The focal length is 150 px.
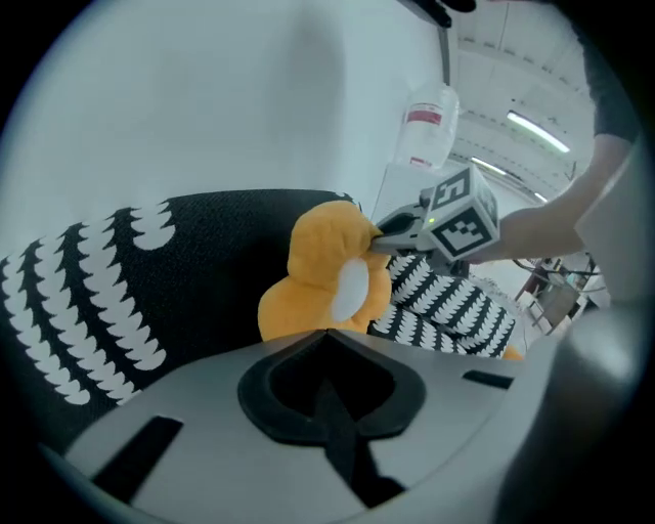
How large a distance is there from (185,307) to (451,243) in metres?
0.316

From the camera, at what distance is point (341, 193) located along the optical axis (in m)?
0.396

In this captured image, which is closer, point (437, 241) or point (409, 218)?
point (437, 241)

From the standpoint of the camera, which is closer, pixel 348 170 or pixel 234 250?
pixel 234 250

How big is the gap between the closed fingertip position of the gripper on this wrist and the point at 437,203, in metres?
0.168

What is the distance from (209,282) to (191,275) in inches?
0.92

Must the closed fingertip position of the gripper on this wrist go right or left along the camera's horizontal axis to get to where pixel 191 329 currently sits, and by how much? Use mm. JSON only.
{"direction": "left", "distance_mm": 181}

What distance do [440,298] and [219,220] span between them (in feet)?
1.711

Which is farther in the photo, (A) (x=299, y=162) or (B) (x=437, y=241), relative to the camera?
(A) (x=299, y=162)

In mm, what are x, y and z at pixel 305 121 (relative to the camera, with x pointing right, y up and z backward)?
(-42, 262, -244)

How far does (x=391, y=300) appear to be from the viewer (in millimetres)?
443

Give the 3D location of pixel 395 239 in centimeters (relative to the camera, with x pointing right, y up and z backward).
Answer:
(9.8, 2.3, -21.0)

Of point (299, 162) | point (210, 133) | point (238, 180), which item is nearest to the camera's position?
point (210, 133)

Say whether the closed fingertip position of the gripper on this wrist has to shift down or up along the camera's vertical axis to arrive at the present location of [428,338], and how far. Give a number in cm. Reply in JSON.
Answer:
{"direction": "down", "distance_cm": 16.3}

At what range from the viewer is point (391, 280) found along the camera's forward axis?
1.440ft

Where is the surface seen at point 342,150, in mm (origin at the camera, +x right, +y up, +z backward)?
(41, 284, -371)

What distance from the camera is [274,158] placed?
239mm

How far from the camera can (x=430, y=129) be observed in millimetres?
522

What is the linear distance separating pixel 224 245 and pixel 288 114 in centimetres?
24.6

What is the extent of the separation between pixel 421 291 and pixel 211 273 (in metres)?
0.476

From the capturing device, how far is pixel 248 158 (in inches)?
7.99

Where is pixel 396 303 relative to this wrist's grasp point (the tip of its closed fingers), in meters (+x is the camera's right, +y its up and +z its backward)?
(0.201, -0.089, -0.323)

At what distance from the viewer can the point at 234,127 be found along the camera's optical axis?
0.162 m

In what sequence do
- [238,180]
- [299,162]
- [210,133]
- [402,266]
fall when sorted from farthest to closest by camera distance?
[402,266] > [299,162] > [238,180] > [210,133]

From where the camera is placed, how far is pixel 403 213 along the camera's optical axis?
9.25 inches

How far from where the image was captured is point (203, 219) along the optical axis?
0.509 feet

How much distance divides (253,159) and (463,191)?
0.283 metres
